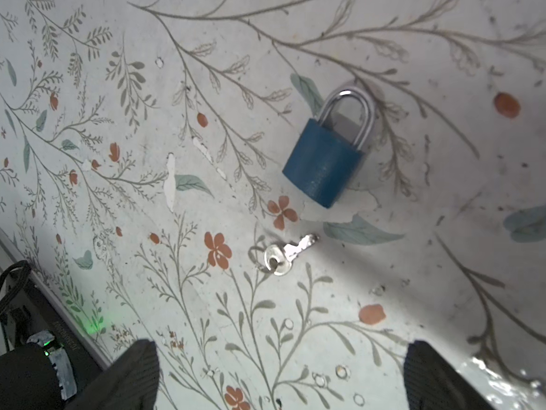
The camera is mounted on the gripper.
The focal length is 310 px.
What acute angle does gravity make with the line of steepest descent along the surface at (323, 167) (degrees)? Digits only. 85
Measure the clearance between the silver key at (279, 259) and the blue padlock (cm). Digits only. 2
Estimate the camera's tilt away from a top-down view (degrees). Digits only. 34
